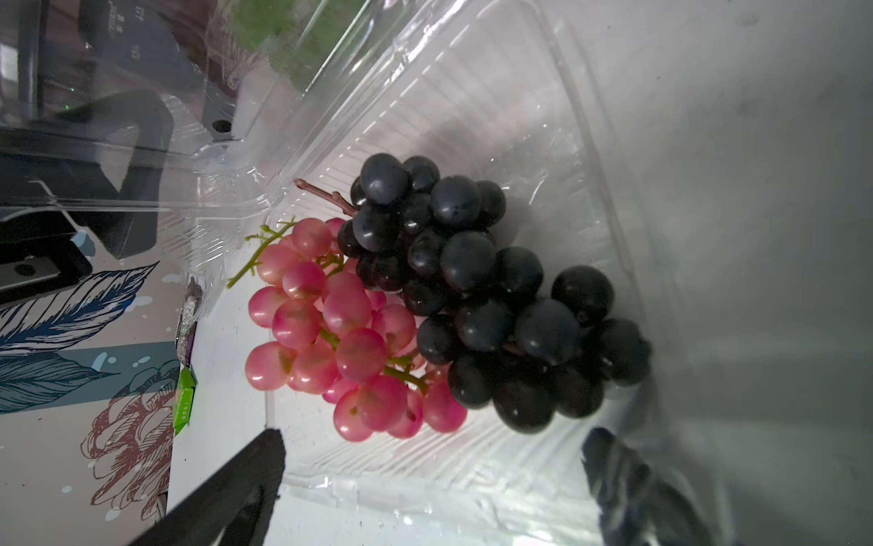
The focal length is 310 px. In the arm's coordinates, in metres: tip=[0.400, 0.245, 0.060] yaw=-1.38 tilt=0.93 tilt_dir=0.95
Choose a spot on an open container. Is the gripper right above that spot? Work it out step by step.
Open container: pixel (519, 118)
Spot straight below the gripper: (509, 413)
Error right in the picture ≈ 0.012 m
Error up in the picture ≈ 0.117 m
Picture right, in the arm's axes = (cos(yaw), sin(yaw)) = (cos(-1.38), sin(-1.38)) = (0.190, -0.982)
Picture up, in the arm's axes = (-sin(yaw), cos(yaw)) = (0.982, 0.190)
Move = error right × picture right + error up × picture up = 0.012 × (0.190, -0.982) + 0.117 × (0.982, 0.190) = (0.117, 0.010) m
Goal = tip + move = (0.400, 0.245) + (0.117, 0.010) = (0.517, 0.255) m
Length of the move = √(0.117² + 0.010²) = 0.117 m
Lined up (within 0.02 m)? 0.117 ≥ 0.02, so no
